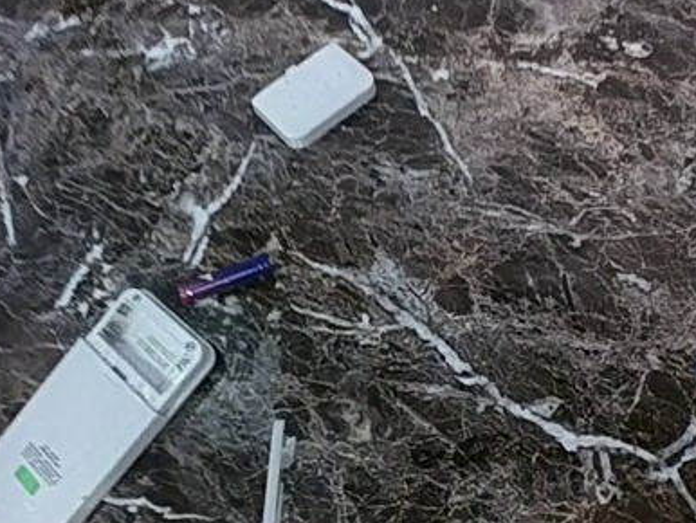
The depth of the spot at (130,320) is 10 in.
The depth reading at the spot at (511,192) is 11 in.
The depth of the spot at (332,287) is 11 in.
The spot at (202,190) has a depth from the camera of 12 in.
